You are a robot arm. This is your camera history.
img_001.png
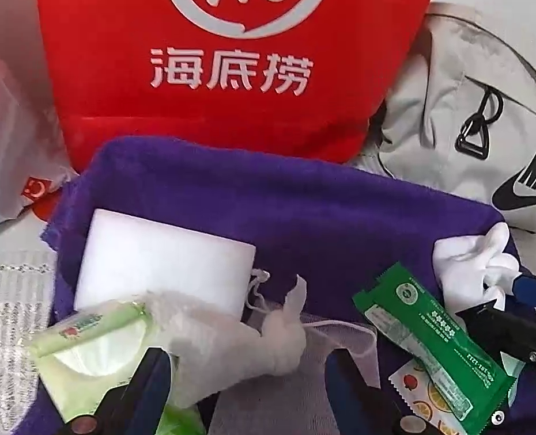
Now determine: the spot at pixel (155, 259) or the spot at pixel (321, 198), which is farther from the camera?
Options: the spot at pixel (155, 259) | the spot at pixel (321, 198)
the spot at pixel (321, 198)
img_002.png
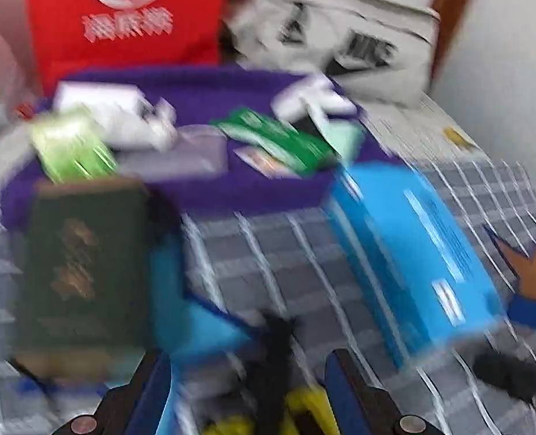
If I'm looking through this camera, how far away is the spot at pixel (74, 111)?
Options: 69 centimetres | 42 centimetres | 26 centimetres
26 centimetres
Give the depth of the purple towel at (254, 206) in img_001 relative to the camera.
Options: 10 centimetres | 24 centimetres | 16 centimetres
24 centimetres
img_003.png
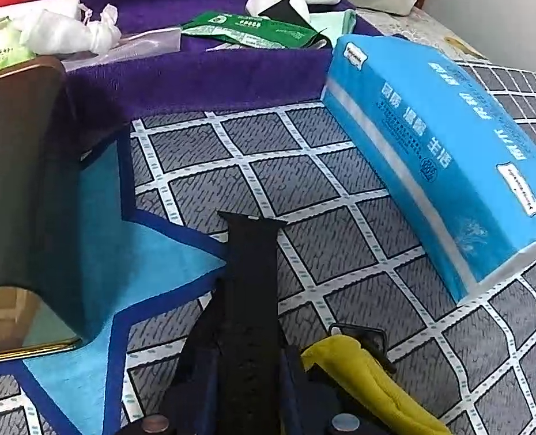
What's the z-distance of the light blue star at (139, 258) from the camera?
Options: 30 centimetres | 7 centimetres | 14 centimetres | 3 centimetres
14 centimetres
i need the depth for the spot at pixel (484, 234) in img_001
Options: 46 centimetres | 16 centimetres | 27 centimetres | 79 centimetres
27 centimetres
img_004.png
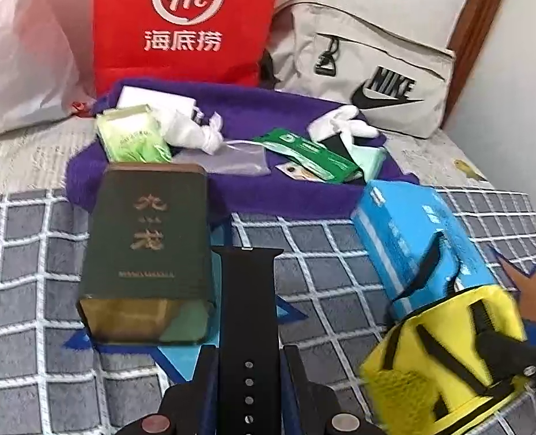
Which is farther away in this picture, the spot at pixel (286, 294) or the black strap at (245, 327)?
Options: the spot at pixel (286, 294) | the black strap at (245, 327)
the spot at pixel (286, 294)
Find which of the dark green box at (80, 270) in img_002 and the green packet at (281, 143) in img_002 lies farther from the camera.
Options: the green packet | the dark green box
the green packet
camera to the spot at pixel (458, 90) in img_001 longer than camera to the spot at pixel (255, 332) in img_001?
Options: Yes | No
Yes
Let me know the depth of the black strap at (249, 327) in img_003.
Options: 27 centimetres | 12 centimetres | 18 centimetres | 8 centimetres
12 centimetres
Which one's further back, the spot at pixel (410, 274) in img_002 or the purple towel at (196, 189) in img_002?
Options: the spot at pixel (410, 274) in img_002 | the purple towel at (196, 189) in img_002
the purple towel at (196, 189) in img_002
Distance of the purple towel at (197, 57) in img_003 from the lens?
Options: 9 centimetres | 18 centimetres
18 centimetres
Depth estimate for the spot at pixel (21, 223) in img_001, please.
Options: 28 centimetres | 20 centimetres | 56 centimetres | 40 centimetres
20 centimetres
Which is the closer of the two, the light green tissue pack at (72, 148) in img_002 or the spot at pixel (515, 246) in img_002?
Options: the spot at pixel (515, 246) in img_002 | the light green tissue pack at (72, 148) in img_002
the light green tissue pack at (72, 148) in img_002
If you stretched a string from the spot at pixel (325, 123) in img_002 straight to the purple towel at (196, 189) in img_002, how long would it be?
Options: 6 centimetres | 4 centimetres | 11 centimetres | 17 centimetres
17 centimetres
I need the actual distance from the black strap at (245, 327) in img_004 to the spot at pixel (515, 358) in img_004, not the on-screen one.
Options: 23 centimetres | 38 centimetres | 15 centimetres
15 centimetres
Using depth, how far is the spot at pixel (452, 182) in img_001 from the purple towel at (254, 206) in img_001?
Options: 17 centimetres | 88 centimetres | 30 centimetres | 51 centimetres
17 centimetres
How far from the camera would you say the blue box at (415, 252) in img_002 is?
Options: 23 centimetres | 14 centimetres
23 centimetres
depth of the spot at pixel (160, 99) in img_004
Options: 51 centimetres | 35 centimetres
35 centimetres
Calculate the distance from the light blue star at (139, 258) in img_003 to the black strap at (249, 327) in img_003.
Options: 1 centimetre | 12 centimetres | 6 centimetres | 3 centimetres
6 centimetres
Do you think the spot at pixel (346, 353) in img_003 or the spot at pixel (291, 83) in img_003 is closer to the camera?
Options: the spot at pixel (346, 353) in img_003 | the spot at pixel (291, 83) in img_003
the spot at pixel (346, 353) in img_003
